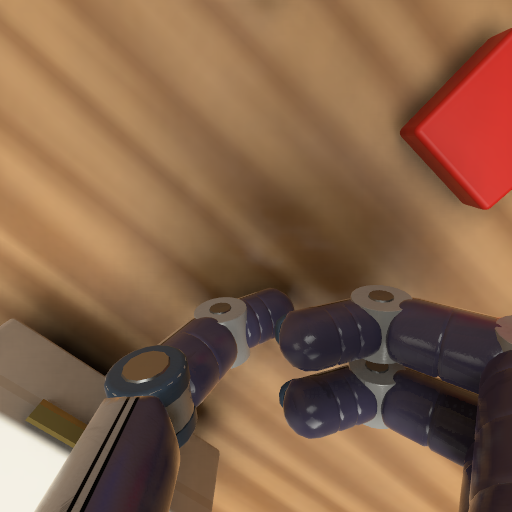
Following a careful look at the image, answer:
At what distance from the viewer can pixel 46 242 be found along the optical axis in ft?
0.409

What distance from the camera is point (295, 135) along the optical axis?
11.0cm

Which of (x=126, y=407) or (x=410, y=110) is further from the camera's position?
(x=410, y=110)

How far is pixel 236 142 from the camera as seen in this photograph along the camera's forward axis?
111 millimetres

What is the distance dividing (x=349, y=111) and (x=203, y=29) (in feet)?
0.177

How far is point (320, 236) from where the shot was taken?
0.122 metres

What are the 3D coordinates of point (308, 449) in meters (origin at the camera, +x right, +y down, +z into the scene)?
(0.027, 0.098, 0.159)

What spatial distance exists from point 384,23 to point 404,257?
0.261ft

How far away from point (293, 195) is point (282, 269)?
30 mm

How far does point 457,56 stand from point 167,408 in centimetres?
13.4

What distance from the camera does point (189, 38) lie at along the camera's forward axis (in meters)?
0.101

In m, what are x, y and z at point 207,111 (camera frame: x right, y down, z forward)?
(-0.017, -0.049, 0.108)

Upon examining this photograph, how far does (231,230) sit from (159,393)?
65mm

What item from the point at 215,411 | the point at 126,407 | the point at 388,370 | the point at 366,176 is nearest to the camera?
the point at 126,407

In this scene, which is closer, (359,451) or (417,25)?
(417,25)

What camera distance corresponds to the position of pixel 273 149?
111 mm

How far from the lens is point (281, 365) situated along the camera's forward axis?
14.2 centimetres

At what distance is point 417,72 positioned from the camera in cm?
10.3

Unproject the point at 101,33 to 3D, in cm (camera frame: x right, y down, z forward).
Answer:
(-4.9, -7.1, 10.1)

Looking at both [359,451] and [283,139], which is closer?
[283,139]

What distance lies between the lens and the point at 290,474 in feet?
0.543

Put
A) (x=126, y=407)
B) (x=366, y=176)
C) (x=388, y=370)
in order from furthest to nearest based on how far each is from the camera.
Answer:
(x=366, y=176)
(x=388, y=370)
(x=126, y=407)
